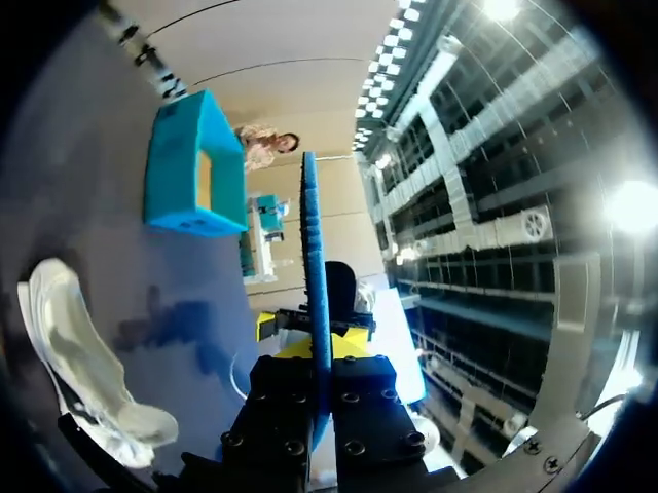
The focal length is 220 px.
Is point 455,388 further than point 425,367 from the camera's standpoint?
No

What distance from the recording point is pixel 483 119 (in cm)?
248.0

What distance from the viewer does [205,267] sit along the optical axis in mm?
605

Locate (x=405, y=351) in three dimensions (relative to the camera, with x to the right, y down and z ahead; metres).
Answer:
(0.648, 0.820, 1.570)

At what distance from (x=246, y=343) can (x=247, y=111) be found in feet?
7.49

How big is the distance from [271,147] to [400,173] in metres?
4.81

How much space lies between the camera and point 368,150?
647.5cm

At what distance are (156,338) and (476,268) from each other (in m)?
5.18

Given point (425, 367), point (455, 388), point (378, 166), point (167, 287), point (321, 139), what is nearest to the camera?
point (167, 287)

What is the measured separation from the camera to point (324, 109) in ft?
6.76

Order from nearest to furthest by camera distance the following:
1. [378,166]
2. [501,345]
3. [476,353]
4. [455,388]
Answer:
[501,345], [476,353], [455,388], [378,166]

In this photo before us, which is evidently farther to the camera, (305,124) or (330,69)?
(305,124)

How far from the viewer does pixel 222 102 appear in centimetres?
167.0

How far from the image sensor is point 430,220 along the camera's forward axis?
16.489ft

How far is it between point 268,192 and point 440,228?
13.432 ft

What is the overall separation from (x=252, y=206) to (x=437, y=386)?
6773 mm

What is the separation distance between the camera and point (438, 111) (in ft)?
11.53

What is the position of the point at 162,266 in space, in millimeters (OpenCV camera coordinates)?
(-363, 32, 382)

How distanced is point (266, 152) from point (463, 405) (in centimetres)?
700.4

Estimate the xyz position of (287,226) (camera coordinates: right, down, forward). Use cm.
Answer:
(-45.6, -29.7, 248.8)

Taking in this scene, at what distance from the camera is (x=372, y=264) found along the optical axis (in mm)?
2403

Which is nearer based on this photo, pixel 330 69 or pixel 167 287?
pixel 167 287

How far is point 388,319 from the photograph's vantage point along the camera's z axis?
5.676ft
